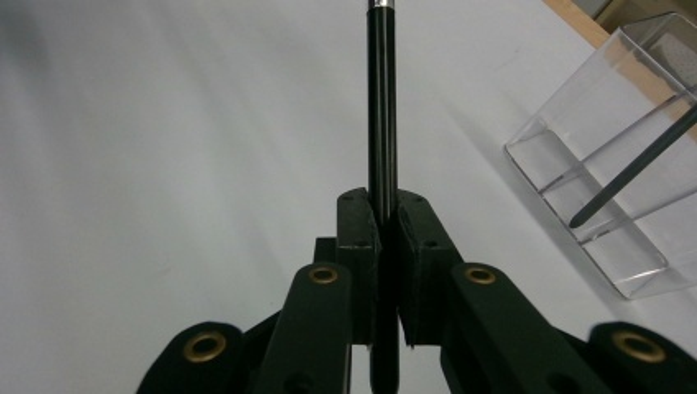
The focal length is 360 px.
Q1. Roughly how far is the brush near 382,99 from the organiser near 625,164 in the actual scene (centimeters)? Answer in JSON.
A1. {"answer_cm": 18.1}

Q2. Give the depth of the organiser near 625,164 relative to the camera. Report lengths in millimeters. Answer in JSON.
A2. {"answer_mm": 192}

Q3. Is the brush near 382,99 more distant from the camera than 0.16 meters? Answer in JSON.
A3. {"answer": false}

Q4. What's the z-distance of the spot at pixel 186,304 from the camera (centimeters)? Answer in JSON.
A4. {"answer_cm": 16.6}

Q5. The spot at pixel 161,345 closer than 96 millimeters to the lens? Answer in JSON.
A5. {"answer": false}

